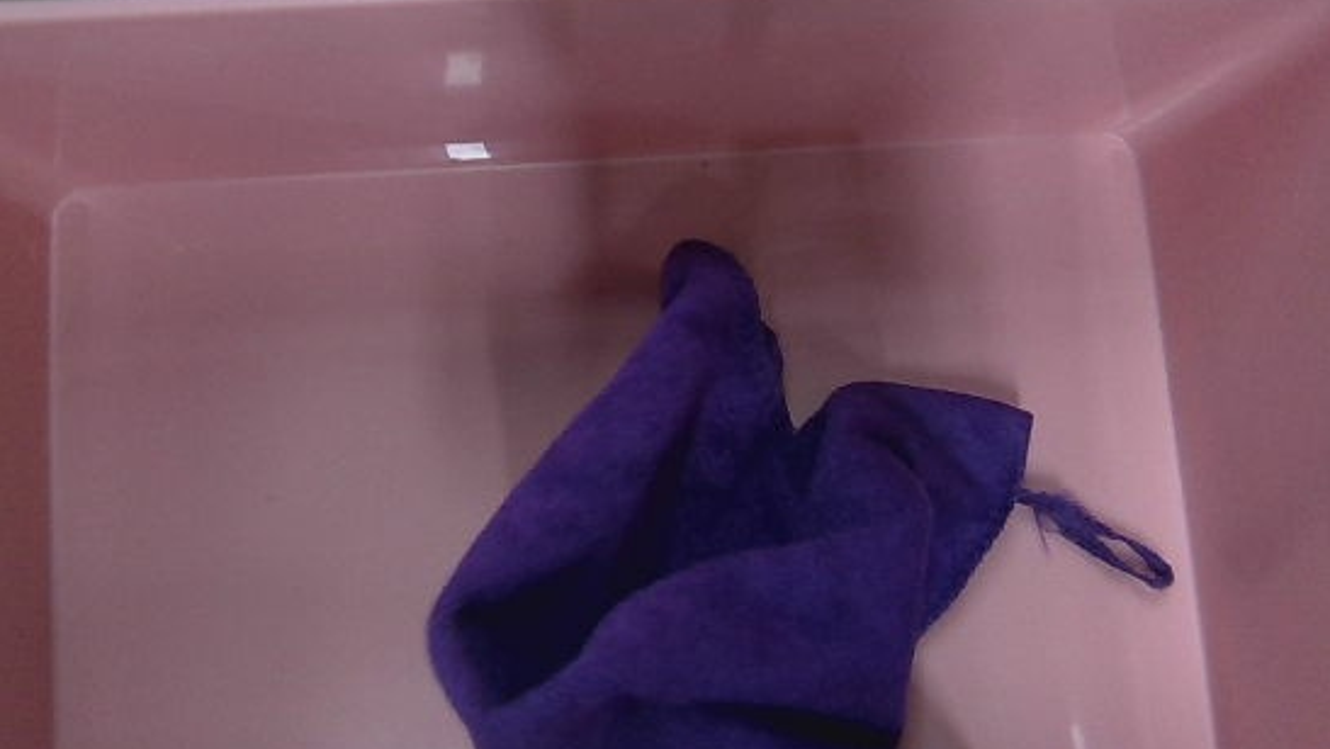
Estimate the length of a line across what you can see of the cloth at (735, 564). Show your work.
Physical size ≈ 13.2 cm
Endpoints: (465, 555), (970, 572)
Size in the image = sqrt((970 - 465)^2 + (572 - 555)^2) = 505 px
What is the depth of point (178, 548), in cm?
29.5
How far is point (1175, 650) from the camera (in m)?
0.299
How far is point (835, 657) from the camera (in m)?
0.265
